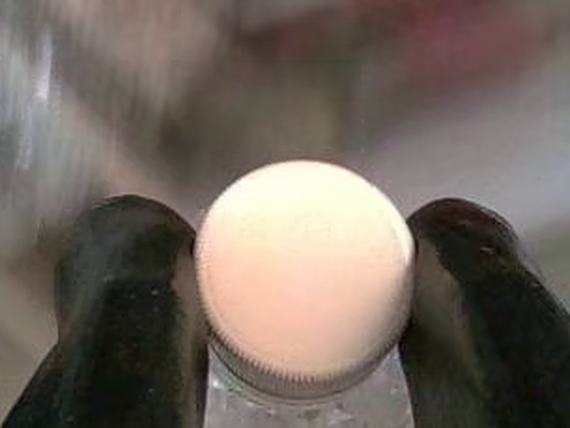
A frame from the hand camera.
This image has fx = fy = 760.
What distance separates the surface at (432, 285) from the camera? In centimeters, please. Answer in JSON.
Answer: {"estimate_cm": 8.6}
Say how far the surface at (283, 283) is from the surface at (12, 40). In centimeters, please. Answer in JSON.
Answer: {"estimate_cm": 27.2}
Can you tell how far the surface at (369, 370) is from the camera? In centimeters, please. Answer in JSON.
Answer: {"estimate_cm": 9.0}
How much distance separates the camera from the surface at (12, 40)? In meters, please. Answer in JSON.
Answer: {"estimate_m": 0.321}
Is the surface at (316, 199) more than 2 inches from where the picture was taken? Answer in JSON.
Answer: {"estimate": true}
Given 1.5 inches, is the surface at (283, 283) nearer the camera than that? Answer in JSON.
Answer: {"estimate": false}
